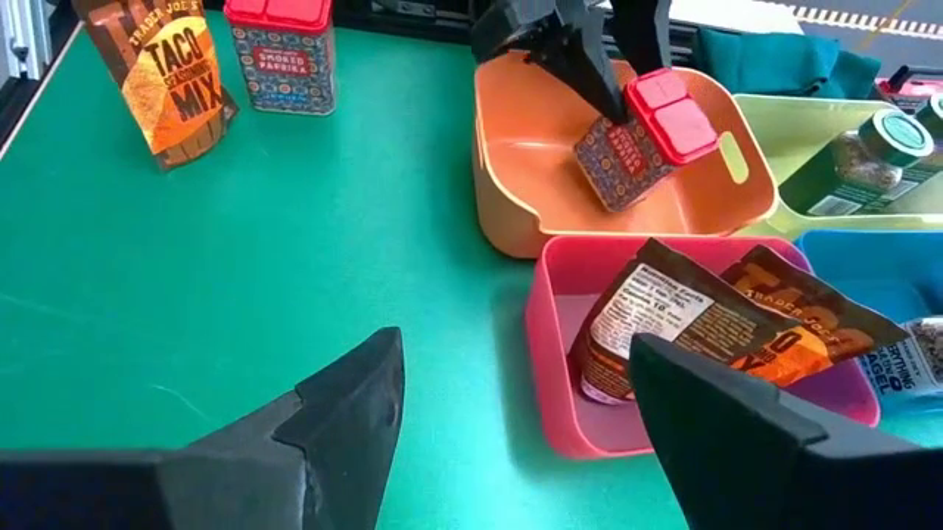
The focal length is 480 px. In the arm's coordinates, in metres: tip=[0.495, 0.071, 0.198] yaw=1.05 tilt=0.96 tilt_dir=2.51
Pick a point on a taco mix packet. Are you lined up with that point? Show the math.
Taco mix packet: pixel (709, 339)
Spot straight below the gripper: (440, 490)
Offset right in the image: about 0.125 m
Offset up in the image: about 0.061 m
Image right, in the arm's axes = (cos(yaw), sin(yaw)) = (cos(1.05), sin(1.05)) = (0.498, 0.867)
Image up, in the arm's axes = (-sin(yaw), cos(yaw)) = (-0.867, 0.498)
Move = offset right * image right + offset up * image up = 0.125 * (0.498, 0.867) + 0.061 * (-0.867, 0.498) = (0.009, 0.139) m
Goal = tip + move = (0.495, 0.071) + (0.009, 0.139) = (0.504, 0.210) m
Length of the move = sqrt(0.009^2 + 0.139^2) = 0.139 m
Lined up (within 0.02 m)? 0.139 >= 0.02, so no
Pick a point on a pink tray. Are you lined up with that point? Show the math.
Pink tray: pixel (556, 365)
Spot straight below the gripper: (440, 490)
Offset right in the image: about 0.054 m
Offset up in the image: about 0.055 m
Image right, in the arm's axes = (cos(yaw), sin(yaw)) = (cos(1.05), sin(1.05)) = (0.498, 0.867)
Image up, in the arm's axes = (-sin(yaw), cos(yaw)) = (-0.867, 0.498)
Move = offset right * image right + offset up * image up = 0.054 * (0.498, 0.867) + 0.055 * (-0.867, 0.498) = (-0.021, 0.074) m
Goal = tip + move = (0.495, 0.071) + (-0.021, 0.074) = (0.474, 0.145) m
Length of the move = sqrt((-0.021)^2 + 0.074^2) = 0.077 m
Lined up (within 0.02 m)? 0.077 >= 0.02, so no
